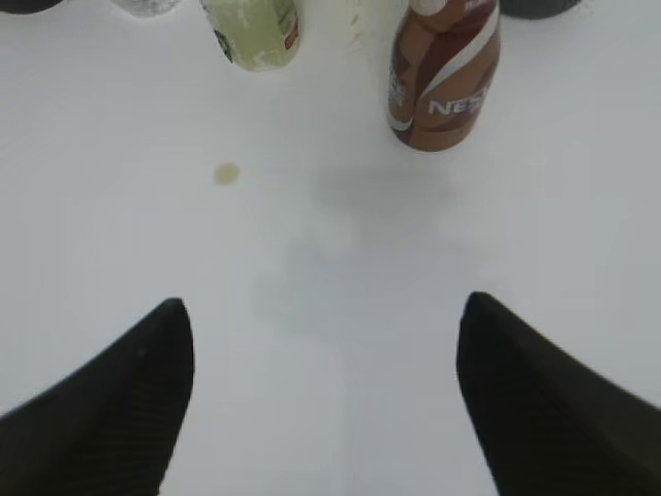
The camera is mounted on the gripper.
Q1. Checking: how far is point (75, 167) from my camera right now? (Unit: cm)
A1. 34.3 centimetres.

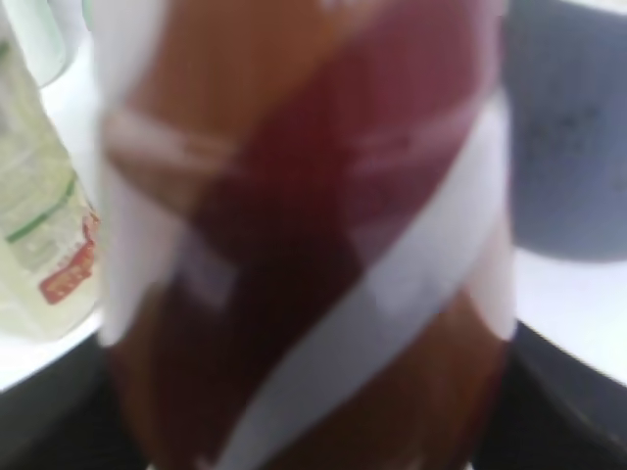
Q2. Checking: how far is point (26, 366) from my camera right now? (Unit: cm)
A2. 13.4 centimetres.

